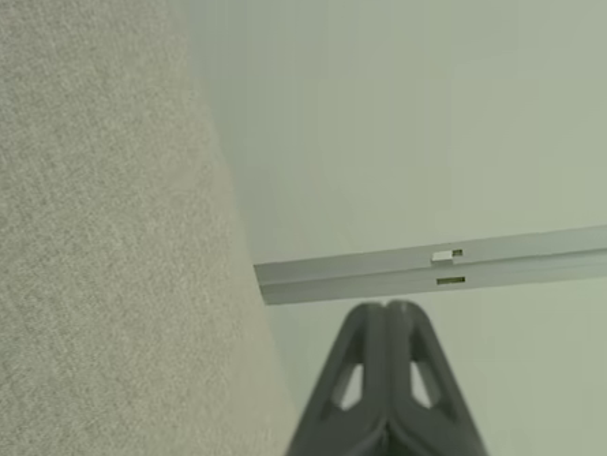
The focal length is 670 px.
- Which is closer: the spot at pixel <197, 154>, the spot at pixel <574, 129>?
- The spot at pixel <197, 154>.
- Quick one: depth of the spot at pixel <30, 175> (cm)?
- 24.3 centimeters.
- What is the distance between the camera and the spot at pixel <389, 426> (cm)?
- 7.7 centimeters.
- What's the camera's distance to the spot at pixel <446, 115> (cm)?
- 72.2 centimeters.
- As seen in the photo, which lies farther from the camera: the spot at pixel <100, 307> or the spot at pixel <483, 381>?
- The spot at pixel <483, 381>.
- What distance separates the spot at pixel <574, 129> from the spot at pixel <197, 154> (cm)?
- 47.4 centimeters.
